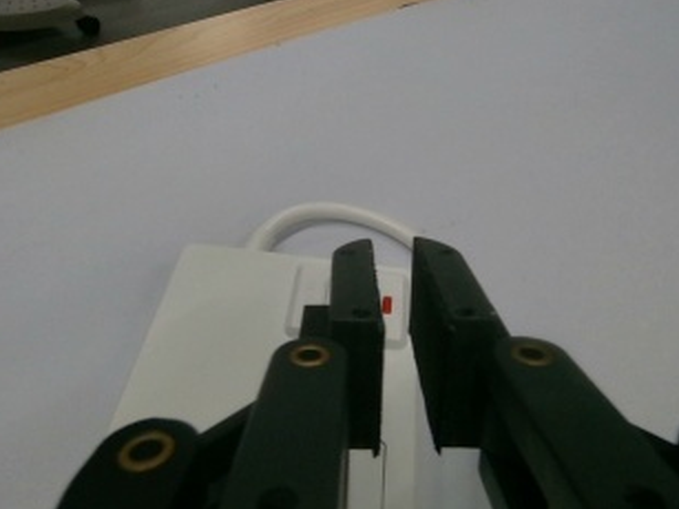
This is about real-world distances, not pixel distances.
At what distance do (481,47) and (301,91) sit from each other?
13.2cm

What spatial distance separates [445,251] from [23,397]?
0.498 feet

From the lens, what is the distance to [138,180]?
0.228 meters

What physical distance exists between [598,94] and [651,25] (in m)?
0.119

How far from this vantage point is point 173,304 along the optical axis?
0.157 m

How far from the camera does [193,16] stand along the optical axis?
1583 millimetres

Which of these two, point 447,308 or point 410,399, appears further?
point 410,399

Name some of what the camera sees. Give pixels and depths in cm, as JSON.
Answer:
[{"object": "strip", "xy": [215, 328], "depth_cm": 15.2}]

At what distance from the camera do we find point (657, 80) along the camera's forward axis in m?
0.303

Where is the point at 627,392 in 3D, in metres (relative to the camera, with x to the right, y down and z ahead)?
(0.103, 0.050, 0.171)

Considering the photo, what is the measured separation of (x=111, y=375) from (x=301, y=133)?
0.149 metres

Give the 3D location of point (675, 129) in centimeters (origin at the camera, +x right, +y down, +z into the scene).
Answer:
(19.2, -7.1, 27.0)

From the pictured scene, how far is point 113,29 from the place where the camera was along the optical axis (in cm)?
151.3

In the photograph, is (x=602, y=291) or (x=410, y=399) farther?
(x=602, y=291)

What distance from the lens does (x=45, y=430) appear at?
15.6 cm

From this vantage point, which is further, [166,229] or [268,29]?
[268,29]

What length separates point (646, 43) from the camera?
333mm

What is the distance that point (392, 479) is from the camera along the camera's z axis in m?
0.127
